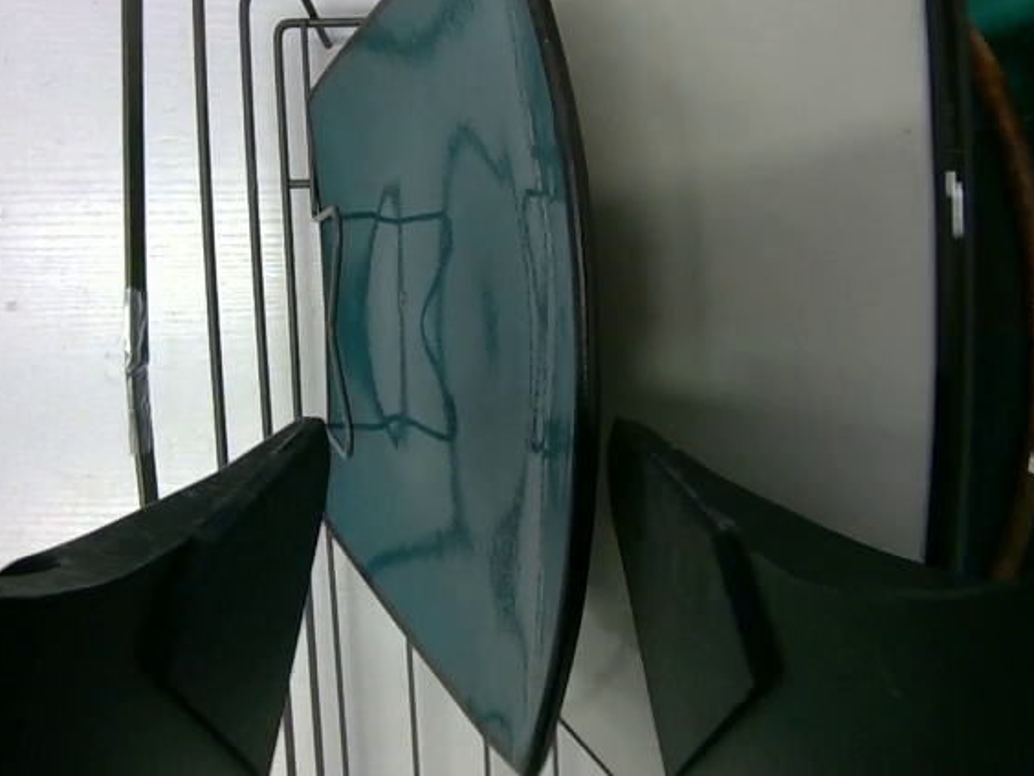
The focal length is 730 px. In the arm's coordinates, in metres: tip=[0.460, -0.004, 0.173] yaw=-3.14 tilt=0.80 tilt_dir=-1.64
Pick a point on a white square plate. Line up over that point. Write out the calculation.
White square plate: at (747, 226)
Where the gripper would land: (443, 360)
Error right in the picture ≈ 0.047 m
Error up in the picture ≈ 0.040 m
Picture right, in the arm's axes = (cos(yaw), sin(yaw)) = (cos(-3.14), sin(-3.14)) = (-1.000, -0.002)
Picture up, in the arm's axes = (-sin(yaw), cos(yaw)) = (0.002, -1.000)
Move = error right × picture right + error up × picture up = 0.047 × (-1.000, -0.002) + 0.040 × (0.002, -1.000) = (-0.047, -0.040) m
Target = tip + move = (0.460, -0.004) + (-0.047, -0.040) = (0.413, -0.044) m
Length of the move = √((-0.047)² + (-0.040)²) = 0.062 m
Lined up before moving (within 0.02 m)? 0.062 ≥ 0.02, so no
